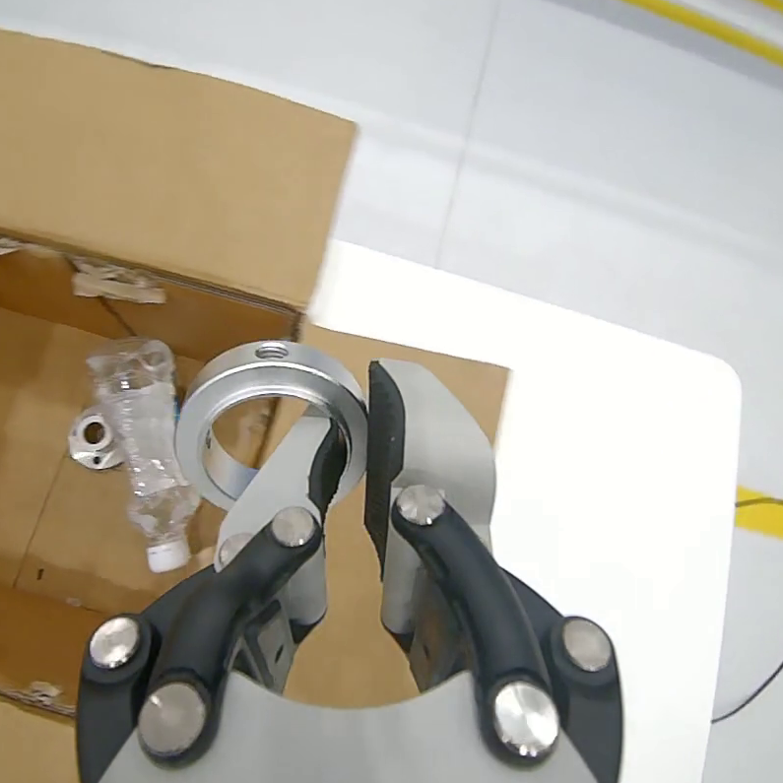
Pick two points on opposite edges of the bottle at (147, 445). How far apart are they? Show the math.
Actual size ≈ 18.6 cm
Opposite edges: (126, 341), (172, 569)
Apparent size = sqrt((172 - 126)^2 + (569 - 341)^2) = 233 px
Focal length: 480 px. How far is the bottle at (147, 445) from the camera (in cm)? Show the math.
Distance = focal length * actual size / apparent size = 480 * 18.6 / 233 = 38.3 cm
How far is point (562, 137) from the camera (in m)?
1.315
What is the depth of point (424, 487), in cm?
8.3
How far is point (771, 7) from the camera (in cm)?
148.3
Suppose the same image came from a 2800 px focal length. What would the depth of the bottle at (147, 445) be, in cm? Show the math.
Distance = focal length * actual size / apparent size = 2800 * 18.6 / 233 = 223.5 cm
